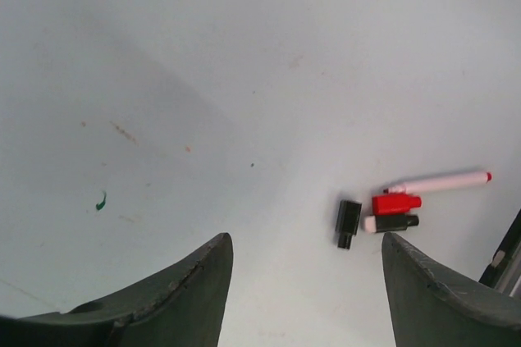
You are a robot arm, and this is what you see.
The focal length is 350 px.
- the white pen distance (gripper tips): 5.9 in
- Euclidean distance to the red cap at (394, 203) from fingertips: 4.5 in
